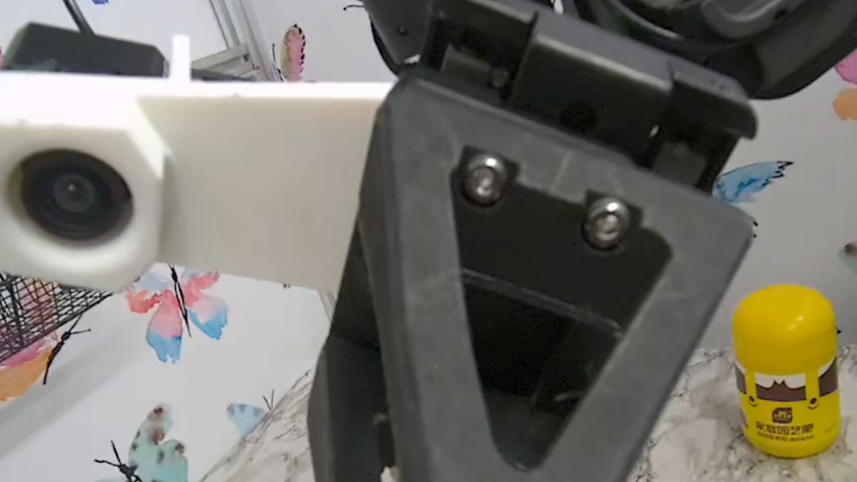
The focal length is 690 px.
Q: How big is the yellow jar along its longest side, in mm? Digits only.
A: 128
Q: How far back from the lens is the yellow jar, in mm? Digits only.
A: 511
